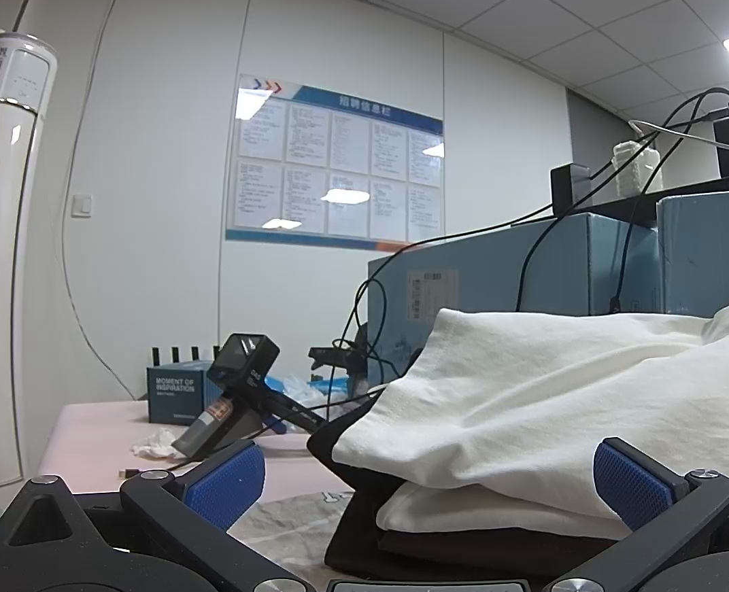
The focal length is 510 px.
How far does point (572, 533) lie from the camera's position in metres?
0.223

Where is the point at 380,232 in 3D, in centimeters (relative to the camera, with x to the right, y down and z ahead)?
(7.8, -32.1, 254.5)

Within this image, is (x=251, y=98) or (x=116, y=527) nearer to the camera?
(x=116, y=527)

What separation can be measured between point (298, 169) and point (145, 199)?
73.2 centimetres

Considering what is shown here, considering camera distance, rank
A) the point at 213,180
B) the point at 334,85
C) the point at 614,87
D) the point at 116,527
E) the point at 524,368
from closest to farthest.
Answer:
the point at 116,527, the point at 524,368, the point at 213,180, the point at 334,85, the point at 614,87

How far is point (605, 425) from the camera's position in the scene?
24.0 cm

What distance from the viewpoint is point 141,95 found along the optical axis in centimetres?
195.3

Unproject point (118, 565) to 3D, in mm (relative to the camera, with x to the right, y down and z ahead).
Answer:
(-39, 40, 63)

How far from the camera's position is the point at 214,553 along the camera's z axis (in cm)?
7.1

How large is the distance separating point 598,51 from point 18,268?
128.94 inches

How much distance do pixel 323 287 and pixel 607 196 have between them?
188.0 cm

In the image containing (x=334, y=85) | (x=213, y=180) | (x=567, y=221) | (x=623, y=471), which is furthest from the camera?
(x=334, y=85)

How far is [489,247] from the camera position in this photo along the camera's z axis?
601 millimetres

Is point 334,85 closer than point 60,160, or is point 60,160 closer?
point 60,160

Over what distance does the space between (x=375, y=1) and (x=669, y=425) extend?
111.69 inches

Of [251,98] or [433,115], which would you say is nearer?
[251,98]

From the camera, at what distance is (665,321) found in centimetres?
33.8

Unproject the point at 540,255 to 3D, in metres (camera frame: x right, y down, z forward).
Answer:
(0.188, -0.045, 0.523)

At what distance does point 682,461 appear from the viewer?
20.7 cm

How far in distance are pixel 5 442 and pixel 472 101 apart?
2.885 m

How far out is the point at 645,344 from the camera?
0.304 meters

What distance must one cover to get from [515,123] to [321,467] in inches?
116.34

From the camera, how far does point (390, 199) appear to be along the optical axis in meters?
2.580
